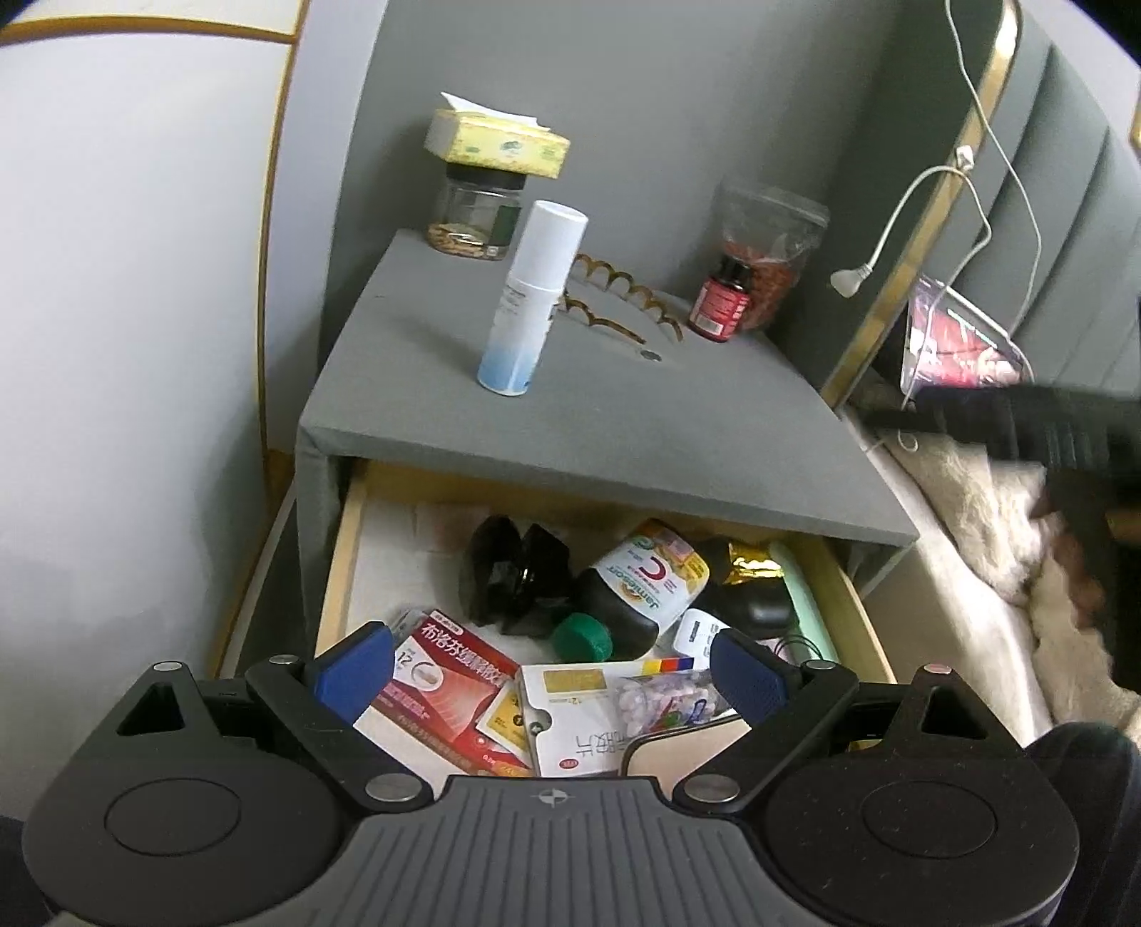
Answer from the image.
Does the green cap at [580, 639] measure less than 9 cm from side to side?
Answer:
Yes
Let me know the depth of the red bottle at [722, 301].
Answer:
Looks like 50.0 cm.
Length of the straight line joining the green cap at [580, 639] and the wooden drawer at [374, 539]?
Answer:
Just about 15.7 cm.
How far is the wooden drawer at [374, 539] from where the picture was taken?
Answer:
Close to 35.2 cm.
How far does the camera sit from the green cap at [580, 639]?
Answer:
It's 31.3 cm away.
